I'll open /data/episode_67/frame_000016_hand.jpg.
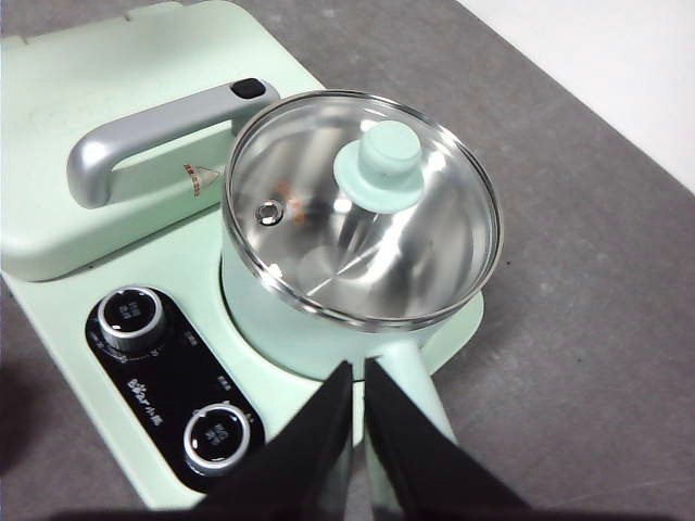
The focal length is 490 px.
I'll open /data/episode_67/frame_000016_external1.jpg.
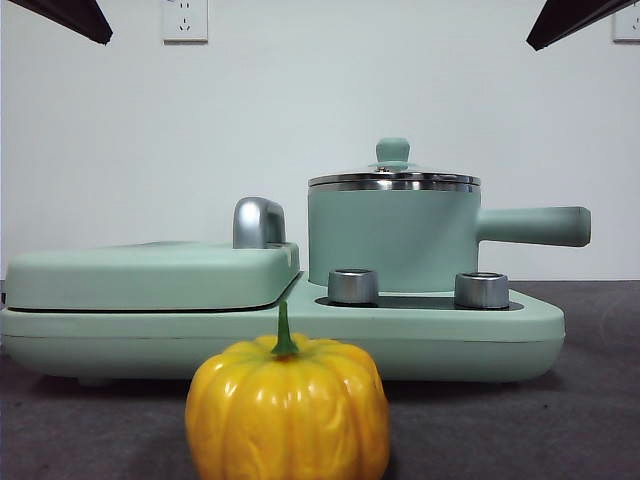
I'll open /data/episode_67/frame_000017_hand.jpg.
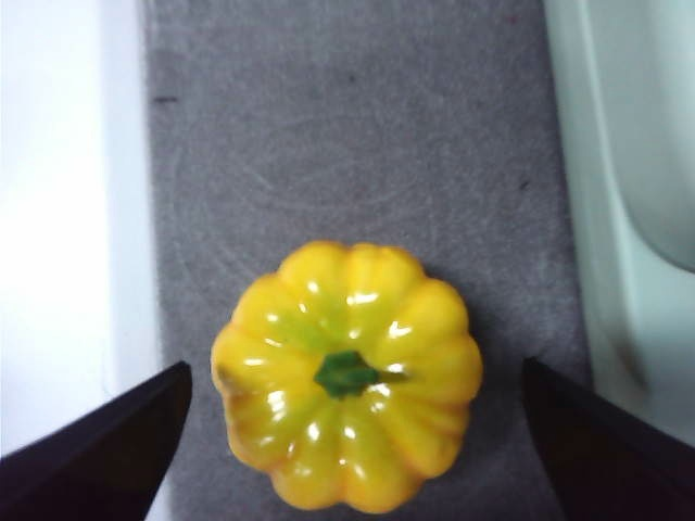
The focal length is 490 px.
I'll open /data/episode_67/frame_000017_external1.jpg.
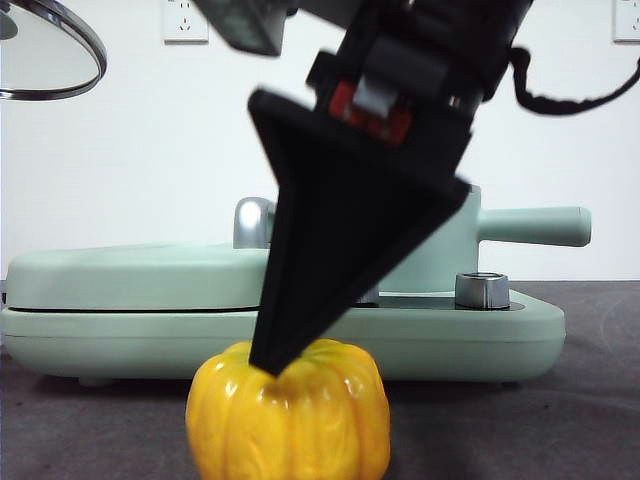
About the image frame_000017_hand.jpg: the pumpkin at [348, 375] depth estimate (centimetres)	12.8
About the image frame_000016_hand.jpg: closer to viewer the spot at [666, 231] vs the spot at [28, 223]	spot at [28, 223]
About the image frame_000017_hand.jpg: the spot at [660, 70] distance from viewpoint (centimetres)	11.1
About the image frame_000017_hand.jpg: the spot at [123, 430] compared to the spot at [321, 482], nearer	spot at [123, 430]
